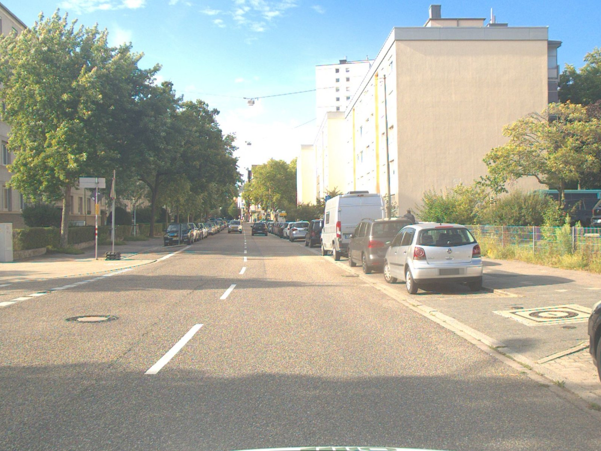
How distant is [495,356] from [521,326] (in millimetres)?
1708

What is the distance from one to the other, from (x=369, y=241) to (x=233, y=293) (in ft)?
21.1

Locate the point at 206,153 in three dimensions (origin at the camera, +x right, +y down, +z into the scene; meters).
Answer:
(-8.22, -6.01, 53.36)

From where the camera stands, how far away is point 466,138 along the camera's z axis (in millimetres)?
48500

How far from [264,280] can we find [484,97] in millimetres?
38007

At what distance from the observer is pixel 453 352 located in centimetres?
733

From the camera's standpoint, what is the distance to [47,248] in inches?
1172

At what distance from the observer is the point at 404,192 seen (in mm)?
48415

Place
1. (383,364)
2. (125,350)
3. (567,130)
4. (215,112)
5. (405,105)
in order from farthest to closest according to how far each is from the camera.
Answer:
(215,112) → (405,105) → (567,130) → (125,350) → (383,364)

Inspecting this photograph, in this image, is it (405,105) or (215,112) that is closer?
(405,105)

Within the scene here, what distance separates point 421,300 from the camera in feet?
39.5

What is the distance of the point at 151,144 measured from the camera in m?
30.2

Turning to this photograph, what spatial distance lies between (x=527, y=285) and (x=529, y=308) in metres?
3.34

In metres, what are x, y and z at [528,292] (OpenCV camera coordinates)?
(4.48, 1.25, 11.82)

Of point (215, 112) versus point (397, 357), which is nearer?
point (397, 357)

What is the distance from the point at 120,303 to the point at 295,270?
882 centimetres

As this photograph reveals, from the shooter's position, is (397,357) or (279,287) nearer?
(397,357)

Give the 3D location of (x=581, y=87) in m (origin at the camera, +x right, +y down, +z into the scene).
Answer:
(24.70, -11.55, 52.66)

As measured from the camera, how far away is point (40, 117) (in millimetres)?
28668

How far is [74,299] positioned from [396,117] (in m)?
39.9

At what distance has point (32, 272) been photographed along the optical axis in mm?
19134

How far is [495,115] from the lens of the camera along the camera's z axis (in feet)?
159

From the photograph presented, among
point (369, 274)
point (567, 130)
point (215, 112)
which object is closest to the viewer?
point (369, 274)
